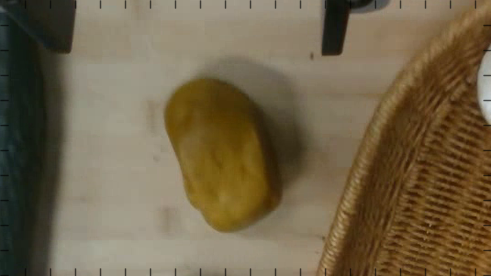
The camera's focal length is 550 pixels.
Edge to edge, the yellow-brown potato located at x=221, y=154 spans 5.4 centimetres.
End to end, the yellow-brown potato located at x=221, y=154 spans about 9.1 centimetres.
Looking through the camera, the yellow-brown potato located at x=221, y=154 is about 30.5 centimetres away.
